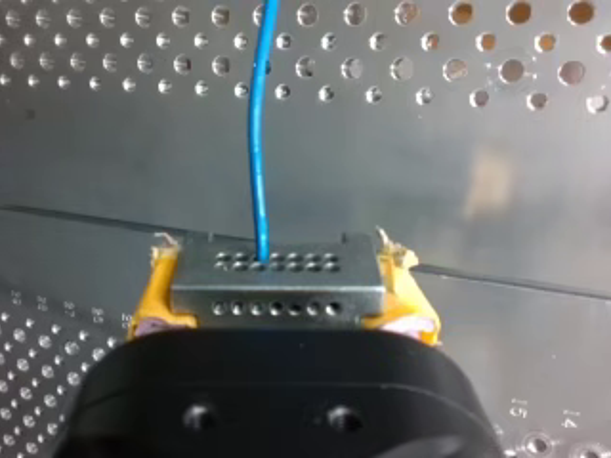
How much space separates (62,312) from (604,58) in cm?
29.4

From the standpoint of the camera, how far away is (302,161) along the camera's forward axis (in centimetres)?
25.2

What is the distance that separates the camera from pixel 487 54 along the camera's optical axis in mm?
216

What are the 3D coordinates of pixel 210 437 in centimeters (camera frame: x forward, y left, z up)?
(7.0, 1.2, -2.6)

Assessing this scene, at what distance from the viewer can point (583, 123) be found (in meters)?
0.211

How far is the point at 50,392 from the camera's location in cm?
34.8

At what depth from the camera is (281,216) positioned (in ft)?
0.861

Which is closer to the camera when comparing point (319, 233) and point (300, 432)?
point (300, 432)

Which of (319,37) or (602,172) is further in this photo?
(319,37)

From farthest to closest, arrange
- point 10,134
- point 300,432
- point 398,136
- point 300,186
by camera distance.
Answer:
point 10,134, point 300,186, point 398,136, point 300,432

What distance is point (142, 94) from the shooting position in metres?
0.272

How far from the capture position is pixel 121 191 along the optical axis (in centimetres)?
29.1

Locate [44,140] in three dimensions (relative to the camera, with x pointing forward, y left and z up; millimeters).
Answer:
(300, 139, 47)

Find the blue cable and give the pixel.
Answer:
(258, 123)

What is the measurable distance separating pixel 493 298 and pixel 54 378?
0.858ft

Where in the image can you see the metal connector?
(273, 281)

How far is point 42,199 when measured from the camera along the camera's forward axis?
0.311 meters

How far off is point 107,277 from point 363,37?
18.4 cm

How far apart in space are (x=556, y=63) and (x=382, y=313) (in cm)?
13.9
